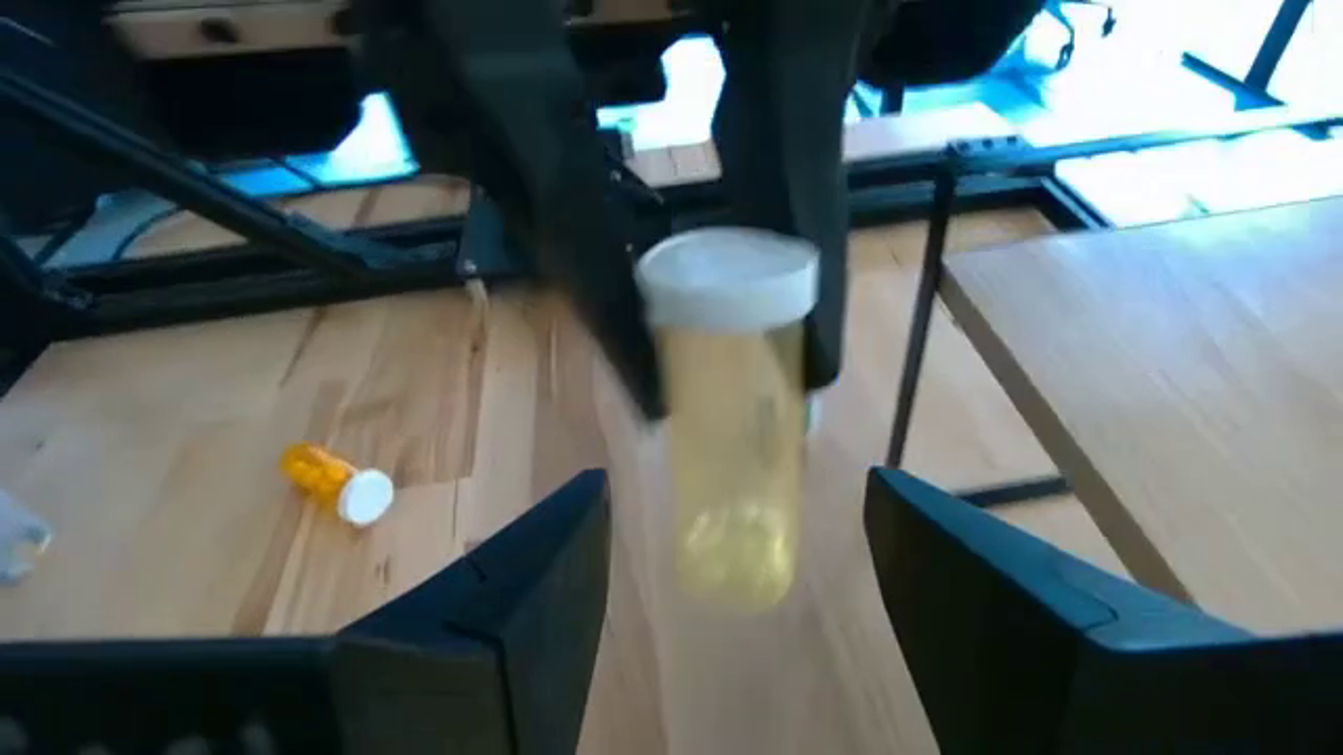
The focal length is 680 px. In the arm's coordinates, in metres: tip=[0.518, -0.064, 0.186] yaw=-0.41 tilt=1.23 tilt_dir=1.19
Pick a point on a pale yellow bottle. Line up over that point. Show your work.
Pale yellow bottle: pixel (731, 410)
Going straight down, the gripper lands at: (751, 539)
Error right in the image ≈ -0.002 m
Error up in the image ≈ 0.010 m
Image right, in the arm's axes = (cos(yaw), sin(yaw)) = (cos(-0.41), sin(-0.41)) = (0.917, -0.399)
Image up, in the arm's axes = (-sin(yaw), cos(yaw)) = (0.399, 0.917)
Move = error right × image right + error up × image up = -0.002 × (0.917, -0.399) + 0.010 × (0.399, 0.917) = (0.002, 0.010) m
Goal = tip + move = (0.518, -0.064) + (0.002, 0.010) = (0.520, -0.054) m
Distance to move = √(0.002² + 0.010²) = 0.010 m
Already lined up (within 0.02 m)? 0.010 < 0.02, so yes
